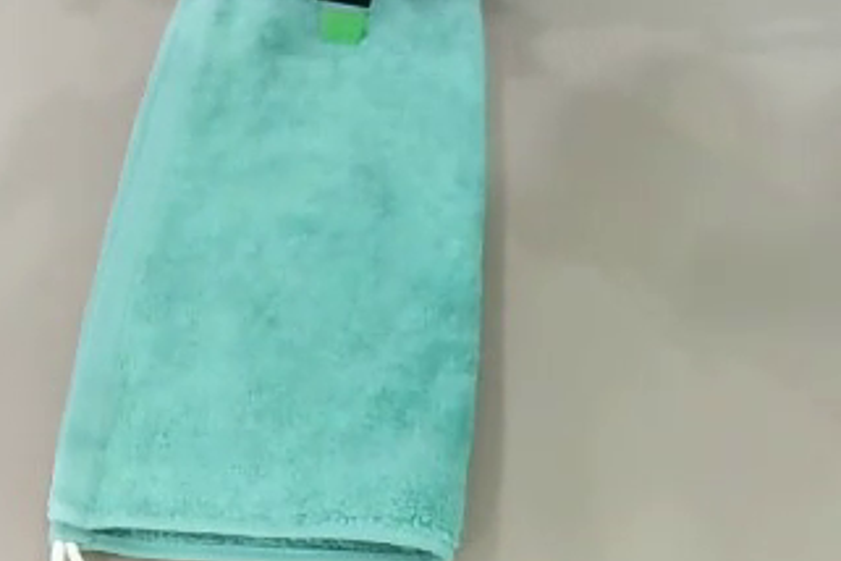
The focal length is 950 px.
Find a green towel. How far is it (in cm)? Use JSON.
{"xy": [279, 368], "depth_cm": 40.2}
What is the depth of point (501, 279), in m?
0.424
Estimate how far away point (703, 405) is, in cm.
39.5
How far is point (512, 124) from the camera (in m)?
0.466
